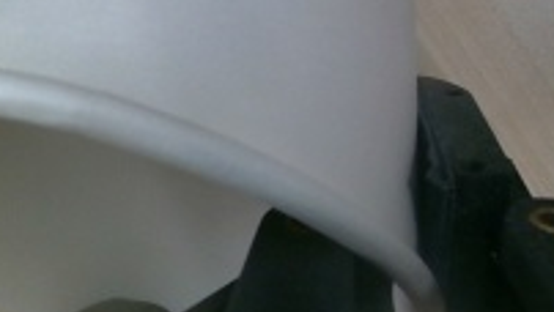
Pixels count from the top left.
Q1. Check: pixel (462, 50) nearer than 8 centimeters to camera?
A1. No

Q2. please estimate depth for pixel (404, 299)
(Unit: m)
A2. 0.082 meters

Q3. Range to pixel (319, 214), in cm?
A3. 7.0 centimeters

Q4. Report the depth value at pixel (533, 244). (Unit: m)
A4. 0.066 meters

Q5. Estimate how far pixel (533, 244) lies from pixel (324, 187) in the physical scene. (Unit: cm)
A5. 2.5 centimeters

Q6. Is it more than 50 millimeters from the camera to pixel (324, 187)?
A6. Yes

